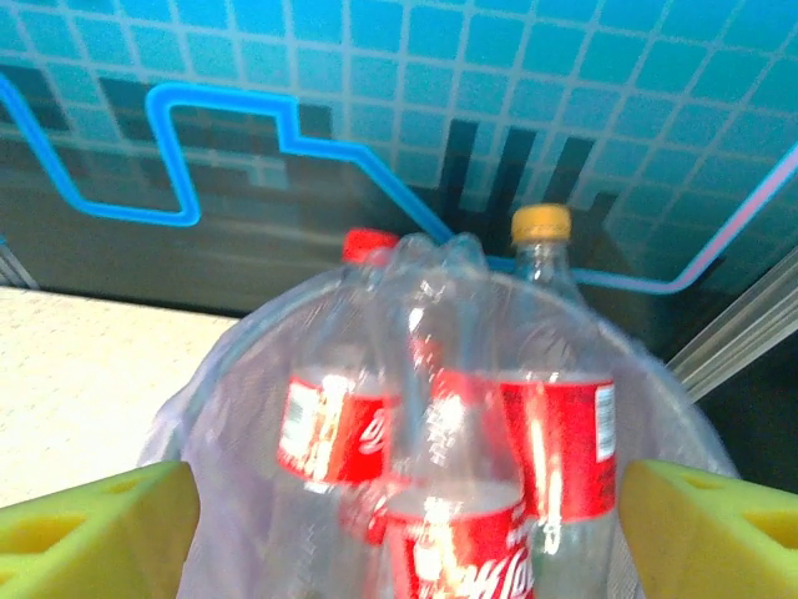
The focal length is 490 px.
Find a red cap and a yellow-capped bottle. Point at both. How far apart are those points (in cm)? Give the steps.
Red cap: pixel (362, 242), depth ≈ 25.5 cm
Yellow-capped bottle: pixel (541, 225), depth ≈ 25.7 cm
Offset across the image ≈ 9.5 cm
Depth offset = 25.7 - 25.5 = 0.2 cm
Straight-line distance = √(offset across the image² + depth offset²) = √(9.5² + 0.2²) = 9.5 cm
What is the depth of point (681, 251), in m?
0.429
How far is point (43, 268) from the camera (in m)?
0.552
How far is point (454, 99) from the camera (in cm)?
33.9
